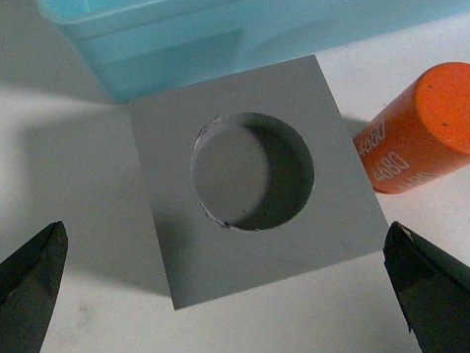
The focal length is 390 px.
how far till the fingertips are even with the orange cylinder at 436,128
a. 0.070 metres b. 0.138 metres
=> a. 0.070 metres
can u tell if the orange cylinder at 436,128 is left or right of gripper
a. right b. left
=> a. right
